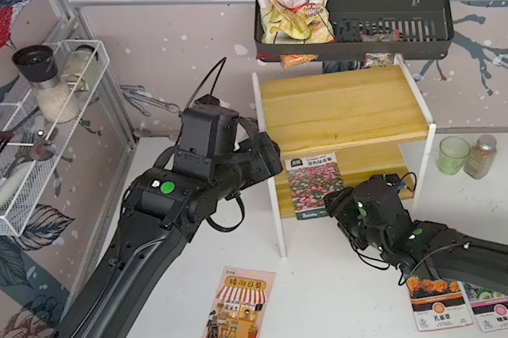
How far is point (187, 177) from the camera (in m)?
0.543
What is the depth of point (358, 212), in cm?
72.3
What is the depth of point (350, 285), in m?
0.946
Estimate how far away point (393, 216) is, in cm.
69.3
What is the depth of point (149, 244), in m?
0.458
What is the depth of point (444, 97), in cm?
121.8
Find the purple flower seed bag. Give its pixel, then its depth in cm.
(498, 313), 90.1 cm
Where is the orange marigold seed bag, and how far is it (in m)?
(437, 303), 0.921 m
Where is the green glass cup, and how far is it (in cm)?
(453, 150), 113.9 cm
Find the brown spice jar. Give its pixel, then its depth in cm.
(480, 158), 107.3 cm
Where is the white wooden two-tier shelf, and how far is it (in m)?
(379, 120), 0.792 m
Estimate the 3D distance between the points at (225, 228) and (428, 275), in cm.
30.0
